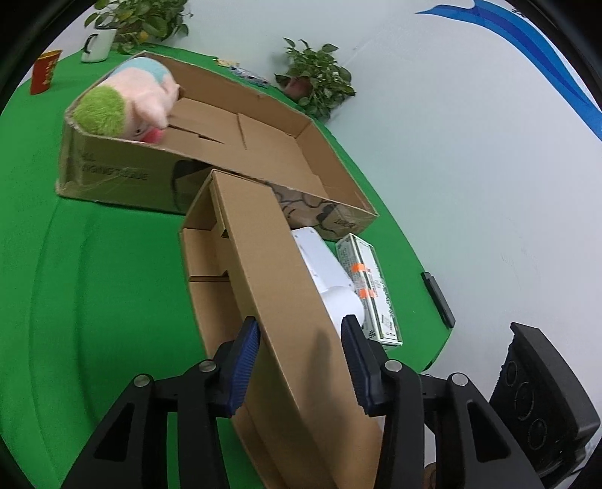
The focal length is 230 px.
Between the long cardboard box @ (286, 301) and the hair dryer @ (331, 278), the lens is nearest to the long cardboard box.
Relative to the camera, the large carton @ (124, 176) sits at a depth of 14.8 cm.
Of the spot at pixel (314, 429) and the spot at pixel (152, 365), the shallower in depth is the spot at pixel (314, 429).
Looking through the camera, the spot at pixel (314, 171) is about 45.7 cm away.
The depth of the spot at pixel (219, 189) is 15.5 cm.
